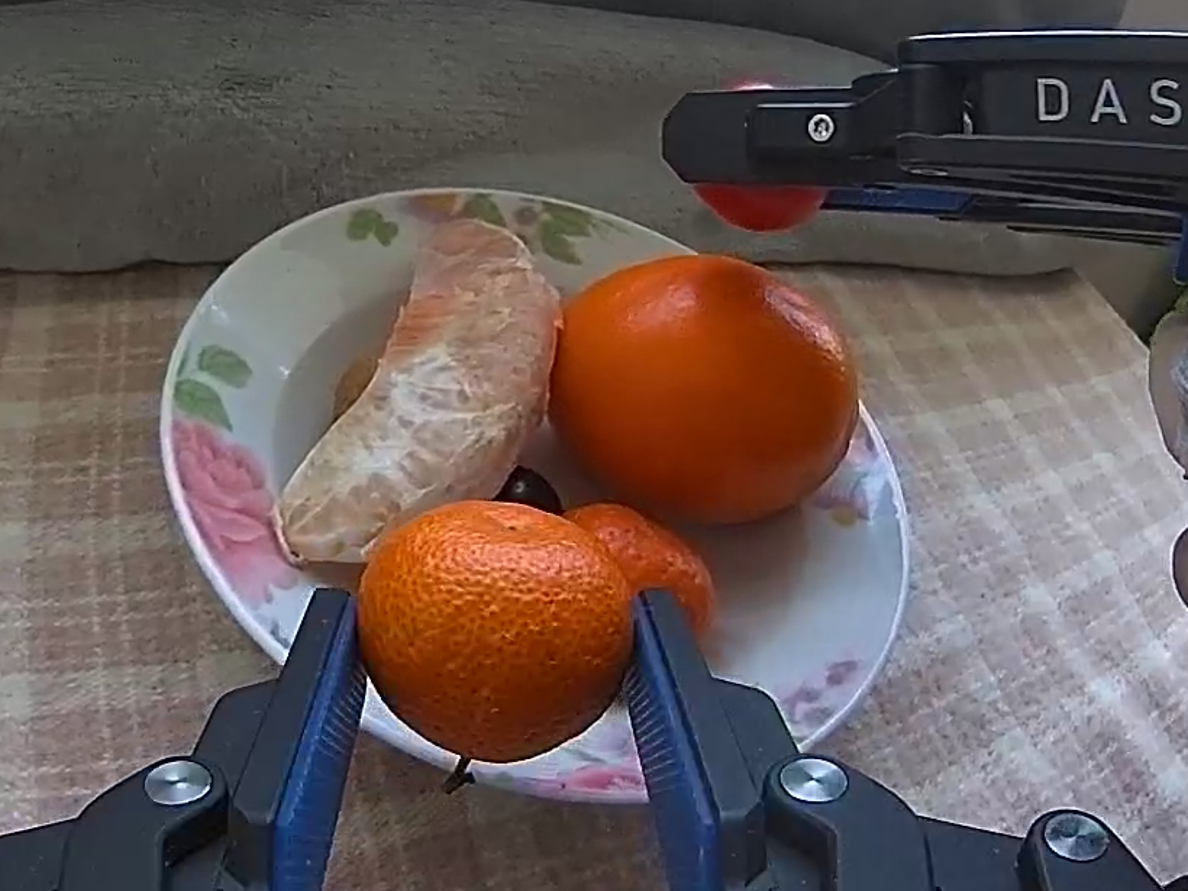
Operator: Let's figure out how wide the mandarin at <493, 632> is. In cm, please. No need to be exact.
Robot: Best guess: 3 centimetres.
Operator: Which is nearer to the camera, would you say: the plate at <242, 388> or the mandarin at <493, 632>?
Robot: The nearer one is the mandarin.
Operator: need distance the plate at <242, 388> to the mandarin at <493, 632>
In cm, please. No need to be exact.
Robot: Around 11 centimetres, point to point.
